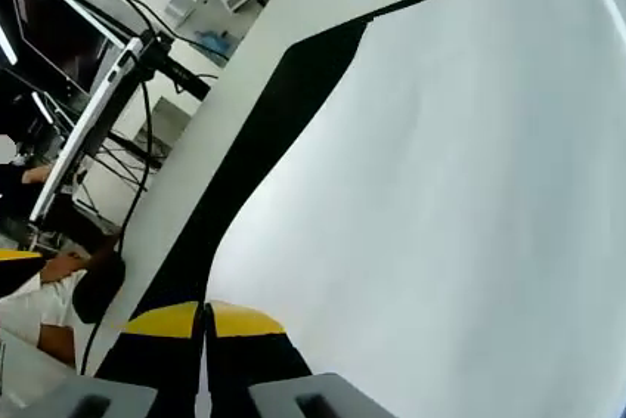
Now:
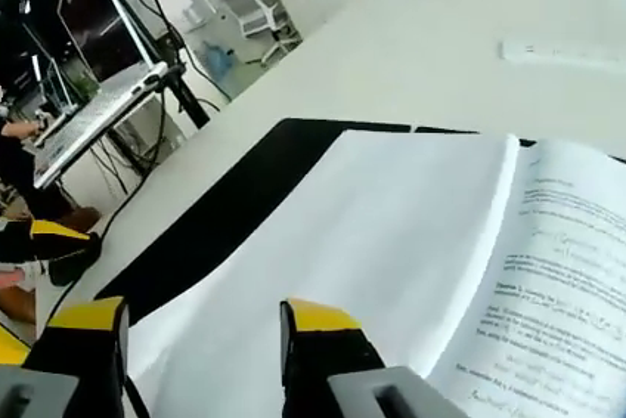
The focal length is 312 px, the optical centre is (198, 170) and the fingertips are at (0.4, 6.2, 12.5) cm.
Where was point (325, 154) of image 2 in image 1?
[357, 50]
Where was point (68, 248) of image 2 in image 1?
[20, 275]
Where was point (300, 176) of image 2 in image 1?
[334, 81]
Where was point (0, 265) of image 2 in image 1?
out of view
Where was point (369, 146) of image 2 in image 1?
[403, 24]
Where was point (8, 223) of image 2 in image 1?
out of view
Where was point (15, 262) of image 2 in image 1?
out of view
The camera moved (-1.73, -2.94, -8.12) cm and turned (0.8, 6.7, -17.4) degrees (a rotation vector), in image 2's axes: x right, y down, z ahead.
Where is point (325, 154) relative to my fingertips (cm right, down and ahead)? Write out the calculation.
Match in image 1: (357, 50)
Lens distortion: too large to triangulate
Estimated depth ≈ 28.3 cm
Right of the camera ≈ 12.2 cm
Down from the camera ≈ -1.5 cm
From the fingertips = (right, down, depth) - fingertips = (12.2, -1.5, 28.3) - (0.4, 6.2, 12.5) = (11.8, -7.7, 15.8) cm
Between the fingers? no
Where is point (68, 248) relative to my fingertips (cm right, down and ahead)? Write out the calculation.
Match in image 1: (20, 275)
Lens distortion: too large to triangulate
Estimated depth ≈ 21.3 cm
Right of the camera ≈ -9.7 cm
Down from the camera ≈ 5.9 cm
From the fingertips = (right, down, depth) - fingertips = (-9.7, 5.9, 21.3) - (0.4, 6.2, 12.5) = (-10.1, -0.3, 8.8) cm
Between the fingers? no
